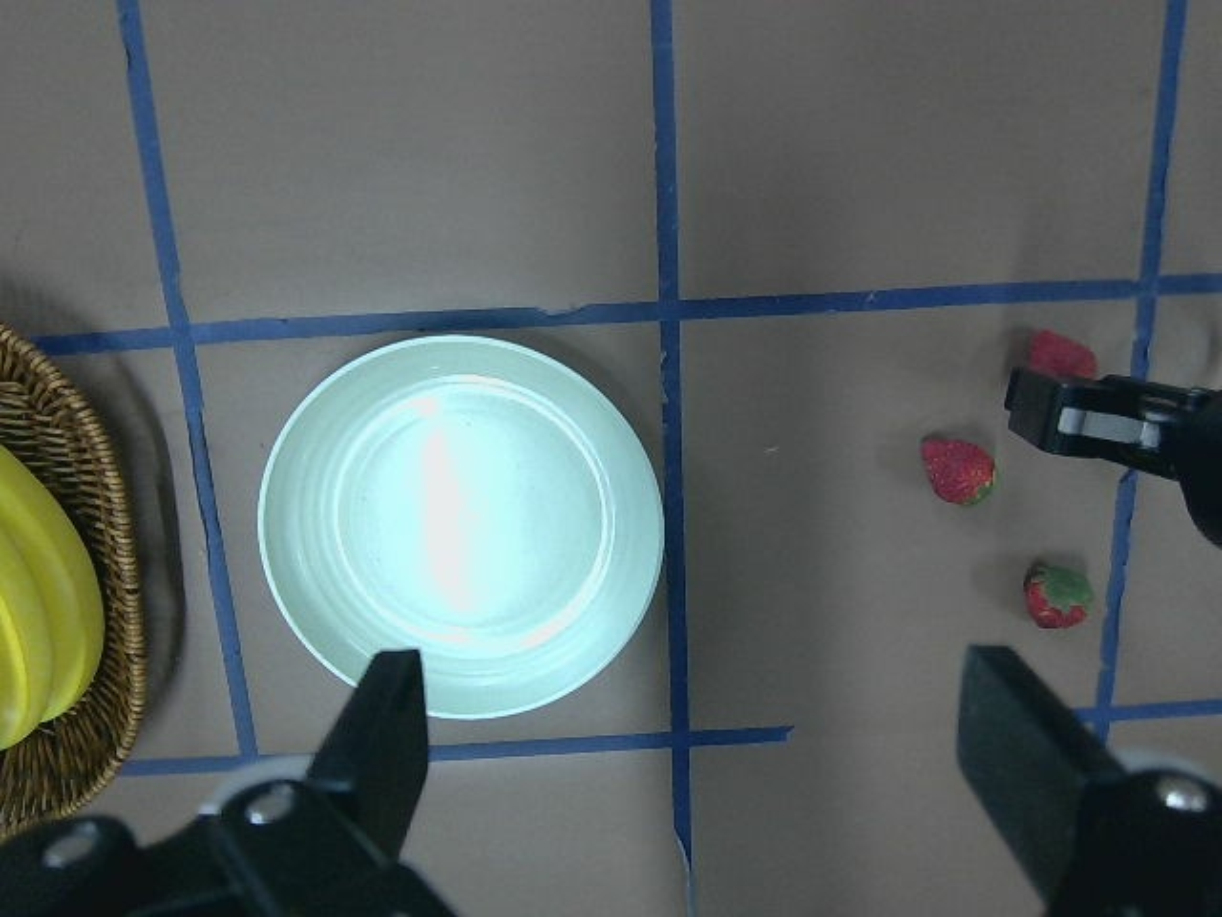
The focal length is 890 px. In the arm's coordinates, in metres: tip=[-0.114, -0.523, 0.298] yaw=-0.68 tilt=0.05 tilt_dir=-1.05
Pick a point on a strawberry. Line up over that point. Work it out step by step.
Strawberry: at (961, 469)
Going straight down, the gripper lands at: (634, 400)
Gap right in the image ≈ 0.159 m
Gap up in the image ≈ -0.032 m
Image right, in the arm's axes = (cos(yaw), sin(yaw)) = (cos(-0.68), sin(-0.68)) = (0.778, -0.629)
Image up, in the arm's axes = (-sin(yaw), cos(yaw)) = (0.629, 0.778)
Move = gap right × image right + gap up × image up = 0.159 × (0.778, -0.629) + (-0.032) × (0.629, 0.778) = (0.104, -0.125) m
Goal = tip + move = (-0.114, -0.523) + (0.104, -0.125) = (-0.010, -0.648) m
Length of the move = √(0.104² + (-0.125)²) = 0.163 m
Lined up already (within 0.02 m)? 0.163 ≥ 0.02, so no
